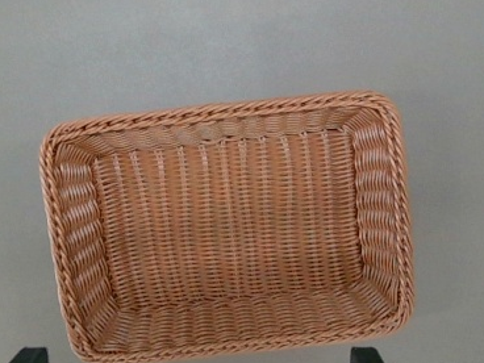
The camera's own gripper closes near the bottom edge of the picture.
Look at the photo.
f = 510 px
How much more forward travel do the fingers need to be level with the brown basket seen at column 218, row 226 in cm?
37.7 cm
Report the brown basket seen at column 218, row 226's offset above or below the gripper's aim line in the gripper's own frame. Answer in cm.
down by 3.5 cm
